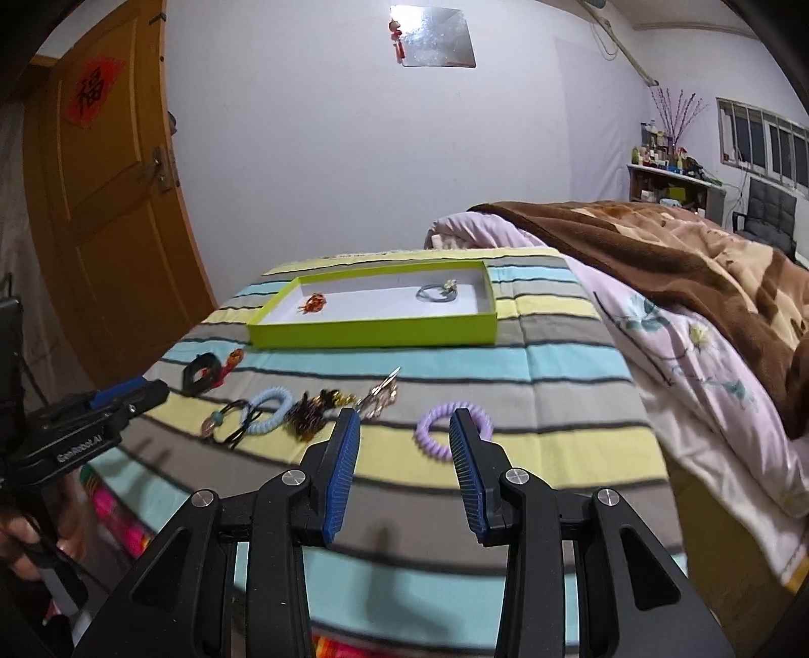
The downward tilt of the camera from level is 31 degrees.
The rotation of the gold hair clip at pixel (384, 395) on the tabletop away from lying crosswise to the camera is 46 degrees.
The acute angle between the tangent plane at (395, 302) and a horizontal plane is 1 degree.
